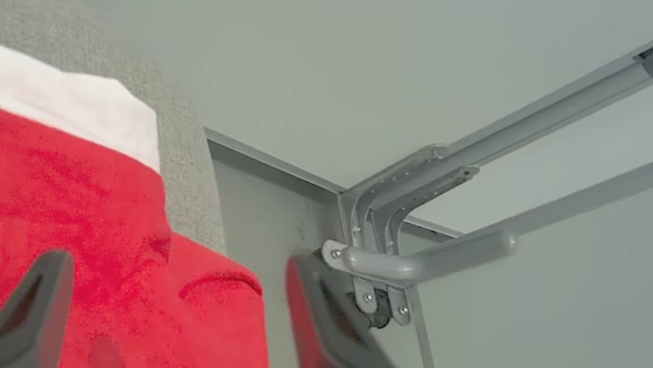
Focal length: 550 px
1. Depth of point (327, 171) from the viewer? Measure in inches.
Estimated at 34.0in.
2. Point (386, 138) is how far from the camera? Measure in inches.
I'd estimate 32.3in.
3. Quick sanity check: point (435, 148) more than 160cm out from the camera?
no
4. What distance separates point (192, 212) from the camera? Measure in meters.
Looks like 0.252m.
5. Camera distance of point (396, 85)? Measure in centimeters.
73.1cm from the camera.
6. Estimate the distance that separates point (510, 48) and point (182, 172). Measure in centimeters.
Best guess: 54.4cm.
